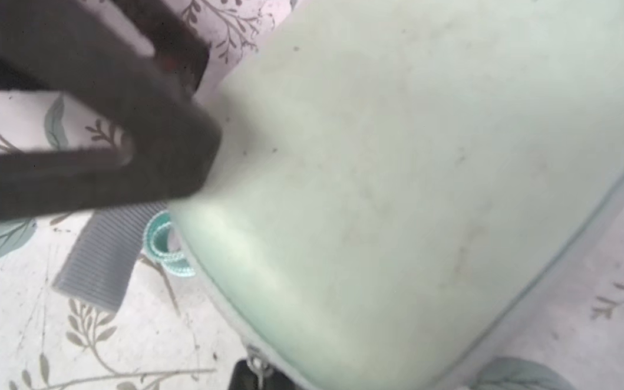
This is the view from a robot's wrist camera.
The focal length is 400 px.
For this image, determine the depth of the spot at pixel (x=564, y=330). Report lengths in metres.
0.110 m or so.
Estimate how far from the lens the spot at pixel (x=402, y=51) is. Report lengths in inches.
4.0 in, roughly.
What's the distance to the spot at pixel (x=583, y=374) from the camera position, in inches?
It's about 4.2 in away.
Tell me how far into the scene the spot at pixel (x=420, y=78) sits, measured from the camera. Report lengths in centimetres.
Maybe 9.8 cm.
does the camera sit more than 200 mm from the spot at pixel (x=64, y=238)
no
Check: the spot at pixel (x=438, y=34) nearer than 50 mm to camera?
no
